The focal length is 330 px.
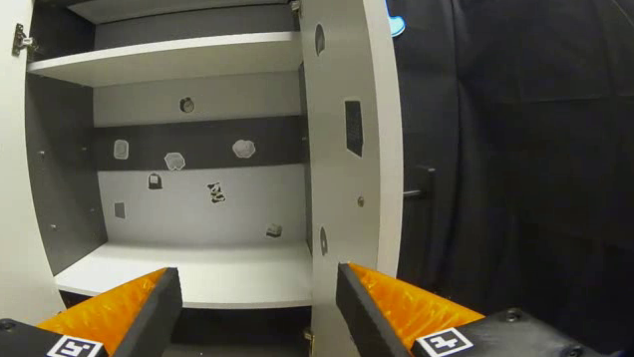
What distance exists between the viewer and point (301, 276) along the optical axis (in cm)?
56.8

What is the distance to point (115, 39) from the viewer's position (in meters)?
0.580

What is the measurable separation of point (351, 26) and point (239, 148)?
0.569 meters

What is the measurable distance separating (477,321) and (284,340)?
0.623 m

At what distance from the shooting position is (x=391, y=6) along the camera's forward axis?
36.59 inches

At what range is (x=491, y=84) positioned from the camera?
0.892 meters

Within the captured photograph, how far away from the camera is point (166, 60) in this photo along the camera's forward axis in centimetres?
45.6

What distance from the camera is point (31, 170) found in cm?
37.5

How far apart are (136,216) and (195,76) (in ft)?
1.387

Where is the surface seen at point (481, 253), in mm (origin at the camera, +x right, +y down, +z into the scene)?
(583, 315, 988)

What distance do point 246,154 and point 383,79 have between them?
1.939 feet

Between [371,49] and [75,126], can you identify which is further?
[75,126]

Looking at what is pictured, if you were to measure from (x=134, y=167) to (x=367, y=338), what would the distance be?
735 millimetres

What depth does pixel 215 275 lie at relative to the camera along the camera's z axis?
0.556 metres

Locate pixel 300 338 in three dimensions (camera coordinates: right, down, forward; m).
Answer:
(-0.015, 0.388, 0.603)

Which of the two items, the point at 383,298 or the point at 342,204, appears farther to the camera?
the point at 342,204

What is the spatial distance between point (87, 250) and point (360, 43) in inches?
28.22

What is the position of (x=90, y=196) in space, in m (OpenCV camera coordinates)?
(-0.516, 0.071, 0.606)

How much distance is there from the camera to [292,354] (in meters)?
0.565

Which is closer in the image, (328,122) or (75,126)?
(328,122)

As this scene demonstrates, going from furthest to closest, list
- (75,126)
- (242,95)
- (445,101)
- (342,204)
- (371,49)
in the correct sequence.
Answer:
1. (445,101)
2. (242,95)
3. (75,126)
4. (342,204)
5. (371,49)

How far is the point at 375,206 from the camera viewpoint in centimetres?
19.7

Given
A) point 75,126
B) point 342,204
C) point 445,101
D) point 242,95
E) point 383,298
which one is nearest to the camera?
point 383,298
